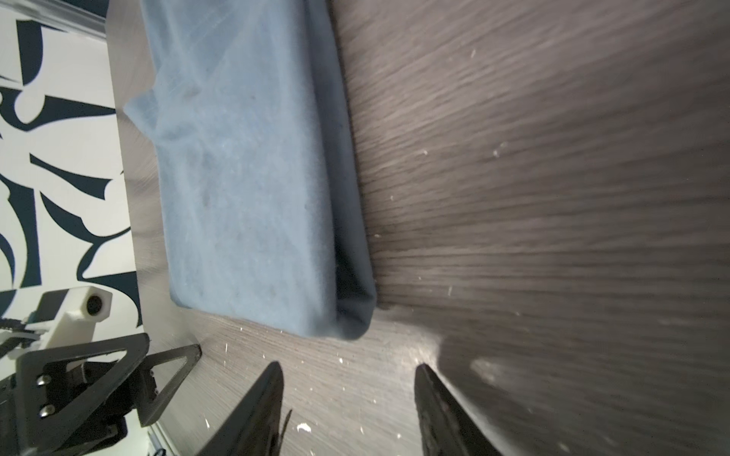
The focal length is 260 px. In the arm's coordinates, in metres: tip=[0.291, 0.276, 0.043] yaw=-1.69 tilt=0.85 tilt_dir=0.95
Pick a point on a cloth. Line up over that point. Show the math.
Cloth: pixel (242, 113)
Spot straight below the gripper: (389, 348)
Error right in the picture: about -0.066 m
Error up in the picture: about 0.101 m
Picture right, in the arm's axes = (cos(yaw), sin(yaw)) = (cos(-1.69), sin(-1.69)) = (-0.119, -0.993)
Picture up, in the arm's axes = (-sin(yaw), cos(yaw)) = (0.993, -0.119)
Move = error right * picture right + error up * picture up = -0.066 * (-0.119, -0.993) + 0.101 * (0.993, -0.119) = (0.108, 0.054) m
Target = tip + move = (0.291, 0.276) + (0.108, 0.054) = (0.399, 0.330) m
Distance to move = sqrt(0.108^2 + 0.054^2) = 0.121 m
Lined up already (within 0.02 m)? 0.121 >= 0.02, so no
